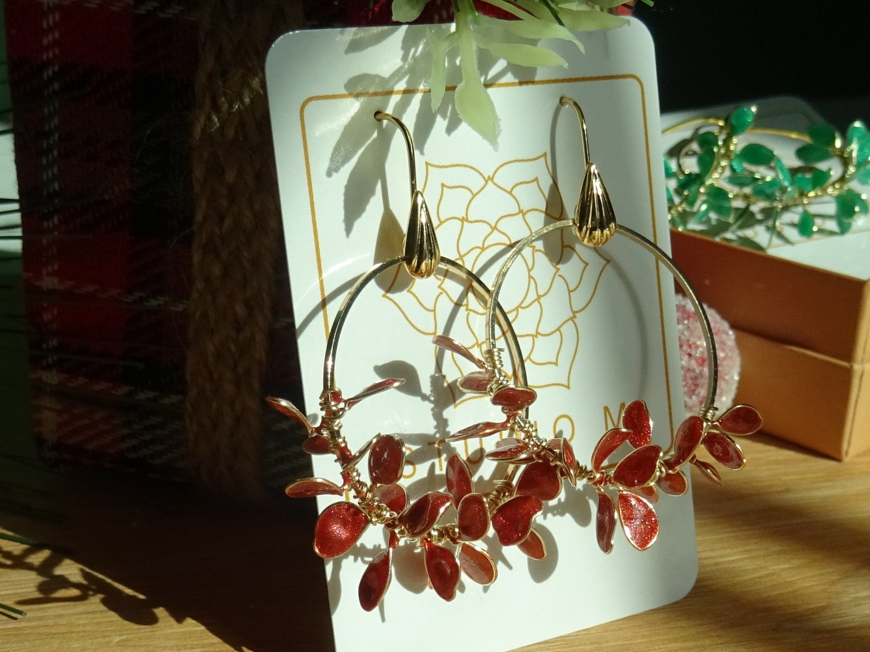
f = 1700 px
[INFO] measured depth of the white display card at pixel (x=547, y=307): 25.0 cm
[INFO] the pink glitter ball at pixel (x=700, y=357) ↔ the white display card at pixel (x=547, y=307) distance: 4.8 cm
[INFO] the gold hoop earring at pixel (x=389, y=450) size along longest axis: 6.5 cm
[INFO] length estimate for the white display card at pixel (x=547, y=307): 9.0 cm
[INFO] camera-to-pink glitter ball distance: 28.9 cm
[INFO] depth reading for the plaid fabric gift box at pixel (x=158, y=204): 25.2 cm
